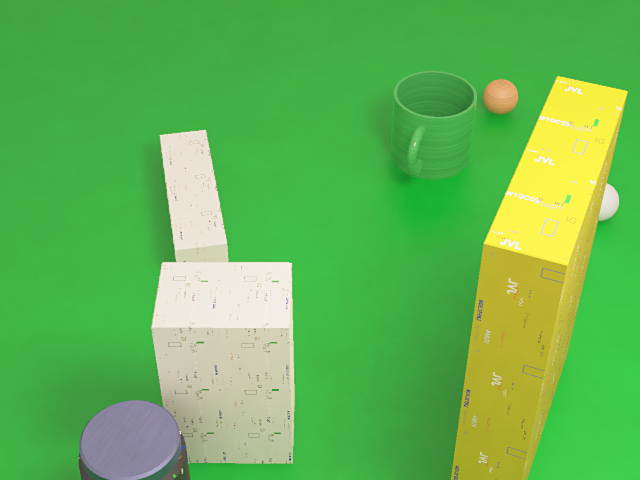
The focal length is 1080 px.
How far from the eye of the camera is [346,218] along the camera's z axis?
1117 mm

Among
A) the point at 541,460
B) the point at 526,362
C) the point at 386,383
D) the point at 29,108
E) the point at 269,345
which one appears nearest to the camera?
the point at 526,362

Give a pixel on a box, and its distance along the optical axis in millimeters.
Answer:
[227, 358], 803 millimeters

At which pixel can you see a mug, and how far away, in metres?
[432,136], 1.126 metres

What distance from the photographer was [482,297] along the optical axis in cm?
69.4

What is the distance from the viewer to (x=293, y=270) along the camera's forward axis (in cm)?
106.0

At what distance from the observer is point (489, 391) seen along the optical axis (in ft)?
2.456

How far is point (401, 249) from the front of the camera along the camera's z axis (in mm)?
1082

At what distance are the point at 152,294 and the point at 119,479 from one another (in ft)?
0.971

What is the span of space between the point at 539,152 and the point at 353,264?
14.35 inches

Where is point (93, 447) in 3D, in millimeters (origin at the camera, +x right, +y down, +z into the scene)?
(-164, 150, 783)

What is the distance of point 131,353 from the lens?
980 mm

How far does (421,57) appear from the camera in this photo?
1341 millimetres

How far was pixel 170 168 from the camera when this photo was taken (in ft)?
3.672

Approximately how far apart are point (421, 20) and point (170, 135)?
0.419 m

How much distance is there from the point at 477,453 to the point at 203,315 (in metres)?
0.226

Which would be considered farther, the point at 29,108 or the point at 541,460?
the point at 29,108

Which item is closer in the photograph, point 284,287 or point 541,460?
point 284,287

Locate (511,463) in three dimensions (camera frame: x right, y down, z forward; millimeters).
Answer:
(140, 163, 789)
